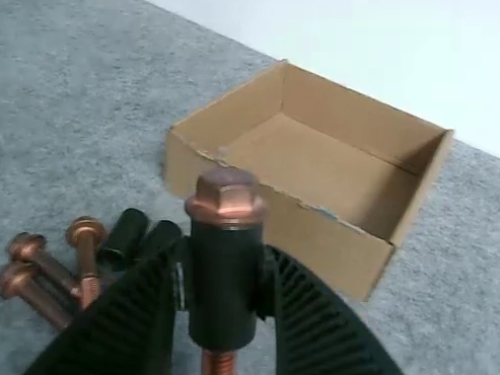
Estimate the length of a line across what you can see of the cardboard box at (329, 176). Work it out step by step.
Physical size ≈ 14.8 cm
Edge pixels: (201, 109), (412, 219)
Apparent size = √((412 - 201)² + (219 - 109)²) = 238 px
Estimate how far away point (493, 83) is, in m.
0.406
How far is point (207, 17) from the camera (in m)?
0.547
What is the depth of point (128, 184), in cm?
30.5
